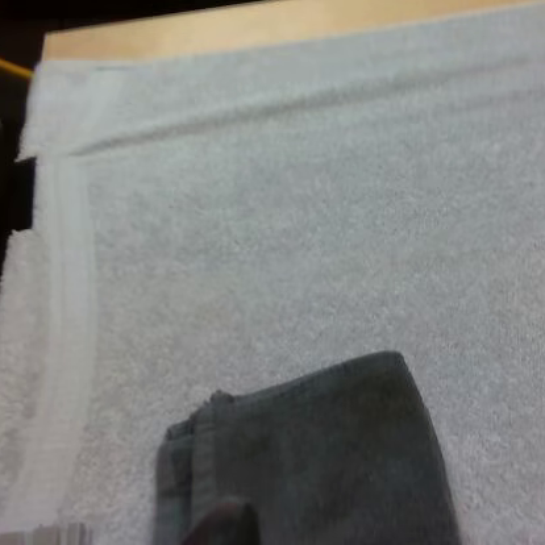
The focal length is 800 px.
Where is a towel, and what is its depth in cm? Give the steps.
Pixel: (317, 445)
Edge pixels: (159, 448), (440, 448)
Apparent span = 440 - 159 = 281 px
Actual span ~ 14.3 cm
Depth = focal length * actual span / apparent span = 800 * 14.3 / 281 = 40.7 cm
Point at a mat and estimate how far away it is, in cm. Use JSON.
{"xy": [65, 308], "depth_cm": 46.6}
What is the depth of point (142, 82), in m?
0.532
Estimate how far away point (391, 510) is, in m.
0.389
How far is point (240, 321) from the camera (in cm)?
45.5
